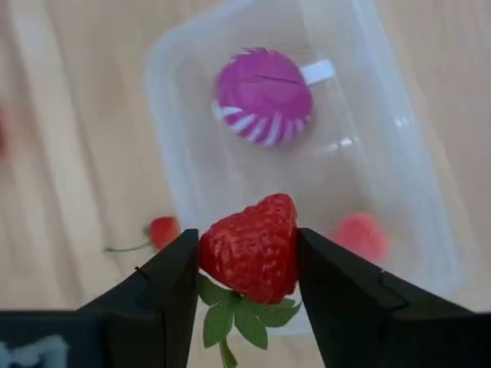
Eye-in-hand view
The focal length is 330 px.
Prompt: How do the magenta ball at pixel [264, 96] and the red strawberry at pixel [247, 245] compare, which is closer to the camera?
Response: The red strawberry.

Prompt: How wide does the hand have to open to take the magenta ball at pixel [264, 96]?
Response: Approximately 53 millimetres.

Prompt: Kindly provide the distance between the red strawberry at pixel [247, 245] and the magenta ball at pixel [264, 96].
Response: Approximately 100 millimetres.

